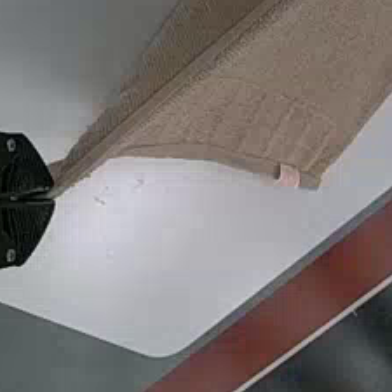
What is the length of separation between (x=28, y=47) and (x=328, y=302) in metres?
2.686

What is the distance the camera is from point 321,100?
1.087ft

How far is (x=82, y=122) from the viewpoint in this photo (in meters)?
0.265

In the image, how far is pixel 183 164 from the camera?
32.4cm

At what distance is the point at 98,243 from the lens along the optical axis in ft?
1.105

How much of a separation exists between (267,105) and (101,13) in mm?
146

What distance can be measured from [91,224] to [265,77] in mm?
185

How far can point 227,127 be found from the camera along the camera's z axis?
0.307 m

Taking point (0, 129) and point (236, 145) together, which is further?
point (236, 145)

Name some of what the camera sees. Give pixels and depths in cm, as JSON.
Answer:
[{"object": "towel", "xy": [286, 87], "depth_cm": 30.7}]

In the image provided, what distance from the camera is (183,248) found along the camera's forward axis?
0.387m

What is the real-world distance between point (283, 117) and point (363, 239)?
215.7cm

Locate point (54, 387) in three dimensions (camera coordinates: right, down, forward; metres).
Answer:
(-0.729, 0.990, 1.894)

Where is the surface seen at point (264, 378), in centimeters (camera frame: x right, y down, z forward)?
(52.1, 141.6, 293.5)

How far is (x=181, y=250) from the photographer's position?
389mm

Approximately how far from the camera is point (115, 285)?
0.380 meters

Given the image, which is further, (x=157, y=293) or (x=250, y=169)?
(x=157, y=293)

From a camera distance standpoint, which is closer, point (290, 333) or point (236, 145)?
point (236, 145)
